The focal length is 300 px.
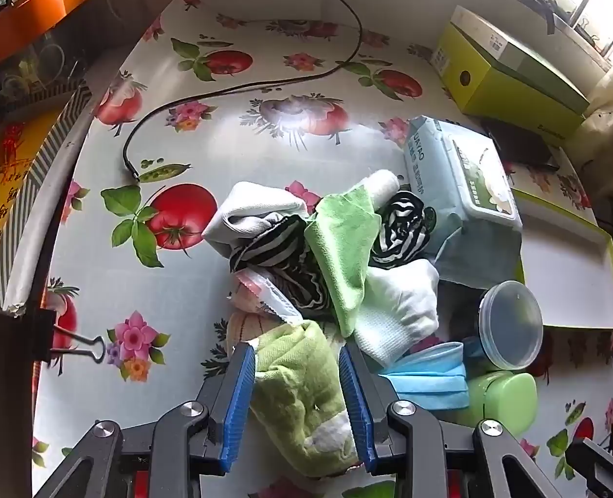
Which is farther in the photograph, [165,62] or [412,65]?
[412,65]

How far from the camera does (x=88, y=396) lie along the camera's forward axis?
18.0cm

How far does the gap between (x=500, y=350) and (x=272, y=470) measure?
19.4cm

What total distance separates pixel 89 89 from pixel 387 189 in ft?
1.424

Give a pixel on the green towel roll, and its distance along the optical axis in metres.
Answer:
(301, 396), 0.146 metres

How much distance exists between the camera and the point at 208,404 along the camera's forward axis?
7.8cm

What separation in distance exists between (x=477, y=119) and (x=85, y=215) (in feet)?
1.745

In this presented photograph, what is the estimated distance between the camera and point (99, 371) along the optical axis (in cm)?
19.1

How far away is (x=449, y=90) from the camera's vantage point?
39.3cm

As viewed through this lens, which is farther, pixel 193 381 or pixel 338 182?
pixel 338 182

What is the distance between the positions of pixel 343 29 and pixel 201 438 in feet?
1.891

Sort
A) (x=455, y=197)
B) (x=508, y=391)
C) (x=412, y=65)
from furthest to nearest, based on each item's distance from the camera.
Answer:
(x=412, y=65)
(x=455, y=197)
(x=508, y=391)

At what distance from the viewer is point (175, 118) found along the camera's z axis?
299 mm

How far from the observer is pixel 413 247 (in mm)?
229

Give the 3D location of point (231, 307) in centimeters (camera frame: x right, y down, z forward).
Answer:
(-5.9, 4.6, 22.8)

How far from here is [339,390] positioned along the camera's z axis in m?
0.164

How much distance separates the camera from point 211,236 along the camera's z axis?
0.174 meters

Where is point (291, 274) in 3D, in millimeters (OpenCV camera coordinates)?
(-9, 16, 190)
